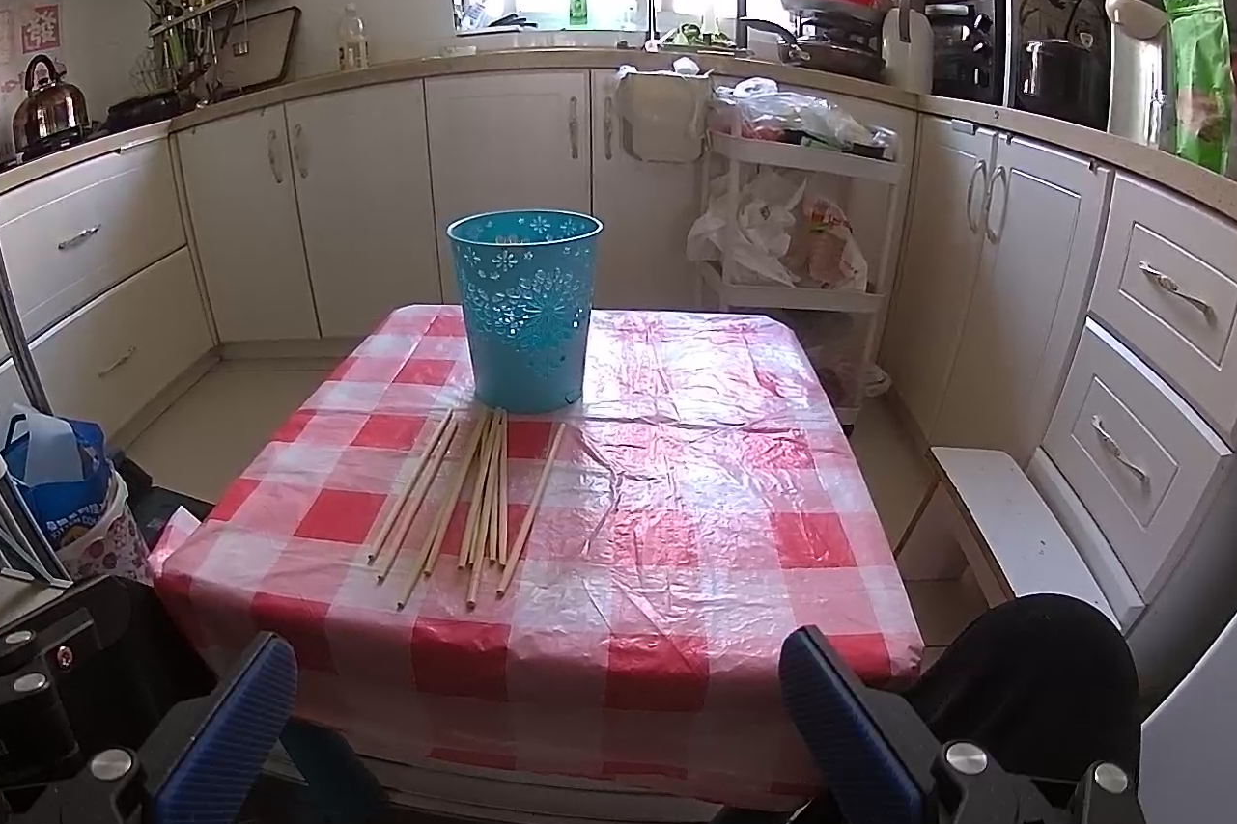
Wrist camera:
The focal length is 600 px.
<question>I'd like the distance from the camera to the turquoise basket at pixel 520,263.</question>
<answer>16.9 in</answer>
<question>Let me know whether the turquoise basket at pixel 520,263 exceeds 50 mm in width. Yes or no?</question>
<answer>yes</answer>
